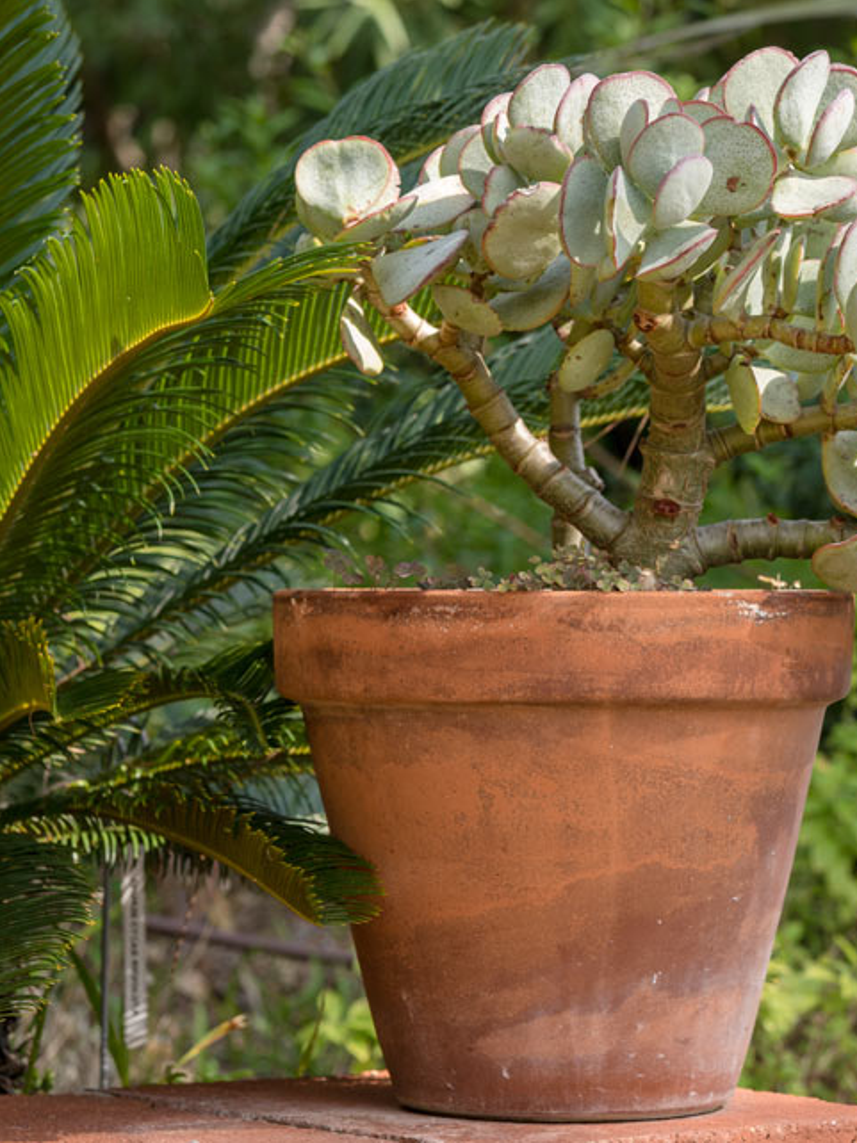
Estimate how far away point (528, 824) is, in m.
2.38
